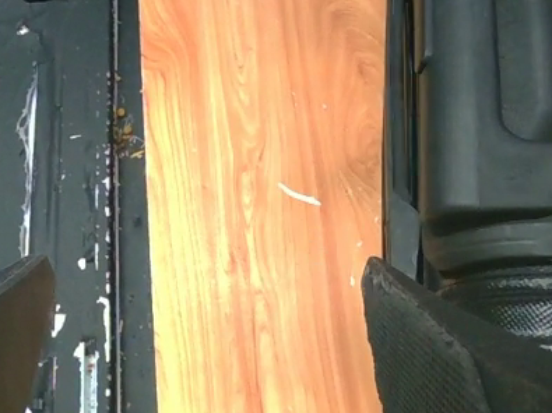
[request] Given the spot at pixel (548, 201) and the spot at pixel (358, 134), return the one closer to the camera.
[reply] The spot at pixel (548, 201) is nearer the lens.
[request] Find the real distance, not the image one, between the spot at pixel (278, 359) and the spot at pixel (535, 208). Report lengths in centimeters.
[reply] 23.2 cm
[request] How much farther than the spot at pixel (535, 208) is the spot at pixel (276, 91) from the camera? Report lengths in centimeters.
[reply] Estimated 26.2 cm.
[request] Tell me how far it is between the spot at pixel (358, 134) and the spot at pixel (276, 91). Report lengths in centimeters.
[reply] Just about 7.2 cm.
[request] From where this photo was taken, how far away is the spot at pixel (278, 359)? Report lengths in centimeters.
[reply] It's roughly 39.5 cm from the lens.
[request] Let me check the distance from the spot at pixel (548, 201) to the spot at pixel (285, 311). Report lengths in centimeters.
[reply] Approximately 23.1 cm.
